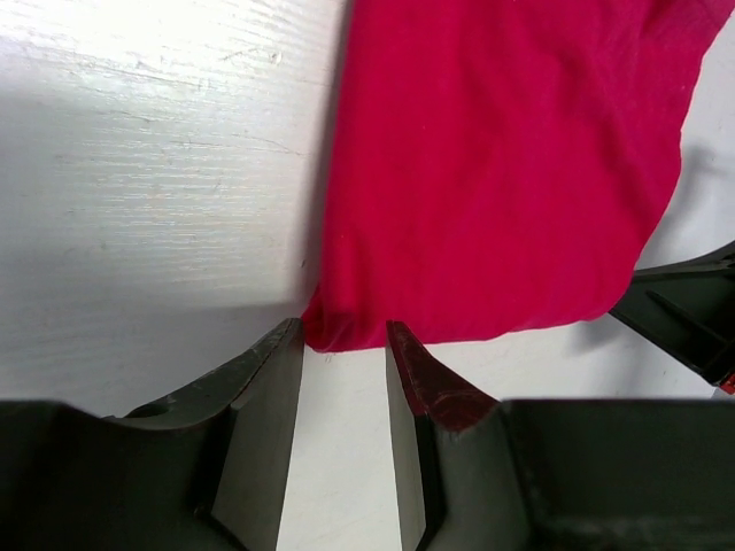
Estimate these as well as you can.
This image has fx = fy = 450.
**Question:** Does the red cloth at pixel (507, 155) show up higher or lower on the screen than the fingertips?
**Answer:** higher

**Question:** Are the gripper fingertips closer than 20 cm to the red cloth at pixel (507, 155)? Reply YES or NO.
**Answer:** YES

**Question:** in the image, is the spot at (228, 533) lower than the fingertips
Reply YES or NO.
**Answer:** YES

